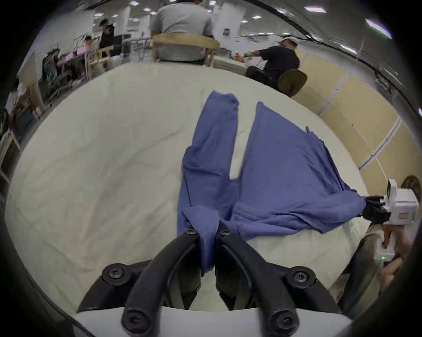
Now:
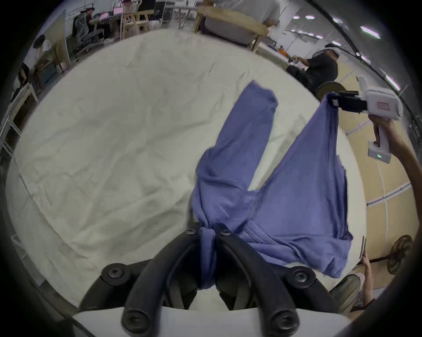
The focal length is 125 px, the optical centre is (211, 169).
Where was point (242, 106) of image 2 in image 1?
[208, 112]
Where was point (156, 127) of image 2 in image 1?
[138, 142]
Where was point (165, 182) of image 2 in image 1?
[155, 183]
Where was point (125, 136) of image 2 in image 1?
[112, 154]
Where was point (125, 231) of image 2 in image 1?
[125, 235]
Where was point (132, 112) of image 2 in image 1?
[115, 135]
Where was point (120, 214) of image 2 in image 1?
[119, 220]
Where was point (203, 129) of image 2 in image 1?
[178, 137]
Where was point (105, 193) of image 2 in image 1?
[102, 205]
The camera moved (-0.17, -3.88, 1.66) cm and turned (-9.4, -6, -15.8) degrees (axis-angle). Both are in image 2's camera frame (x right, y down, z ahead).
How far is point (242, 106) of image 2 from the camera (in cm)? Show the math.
In image 1: (208, 112)
Lens distortion: too large to triangulate
Depth by eye ≈ 22.1 cm
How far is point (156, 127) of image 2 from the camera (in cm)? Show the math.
In image 1: (138, 142)
Lens distortion: too large to triangulate
Depth by eye ≈ 15.4 cm
